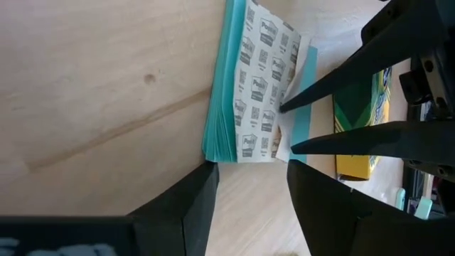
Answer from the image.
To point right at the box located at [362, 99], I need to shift 4.0 in to the right and 0.4 in up.
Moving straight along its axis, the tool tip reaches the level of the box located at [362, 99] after 3.6 in.
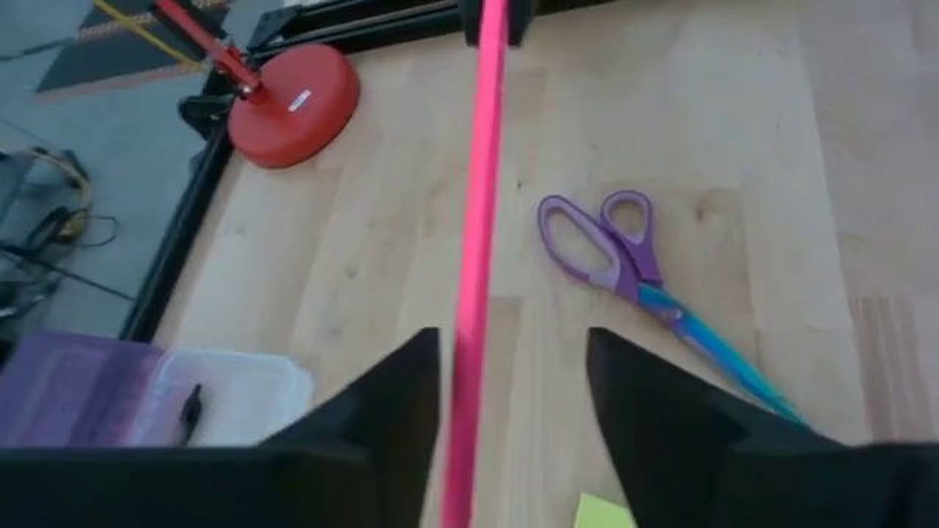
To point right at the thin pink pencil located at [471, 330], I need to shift 0.4 in to the left and 0.1 in up.
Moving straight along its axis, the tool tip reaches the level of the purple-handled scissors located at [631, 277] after 7.2 in.
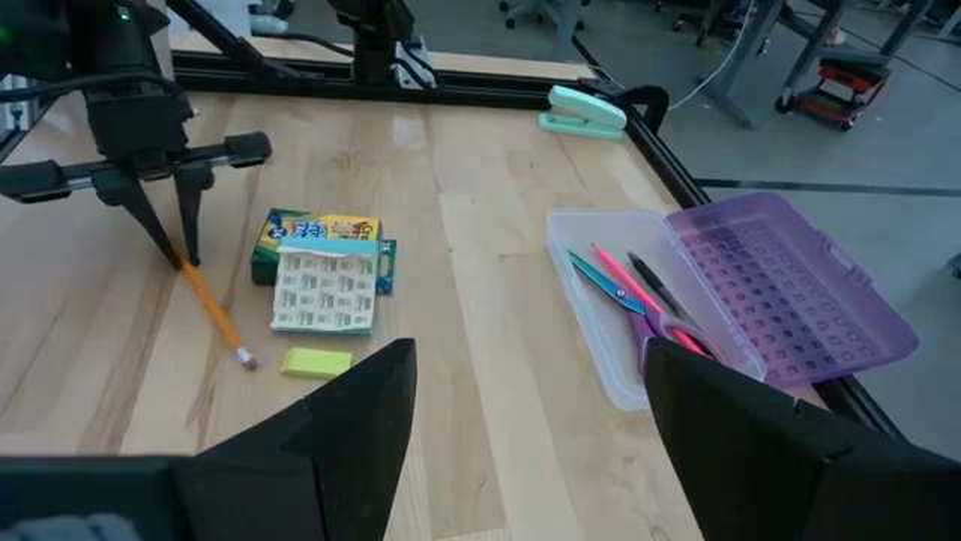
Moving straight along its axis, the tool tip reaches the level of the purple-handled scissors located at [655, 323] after 11.5 in.
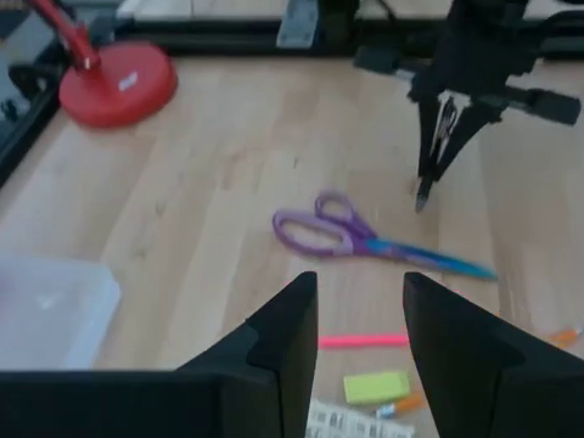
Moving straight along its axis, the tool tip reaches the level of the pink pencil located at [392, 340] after 6.7 in.
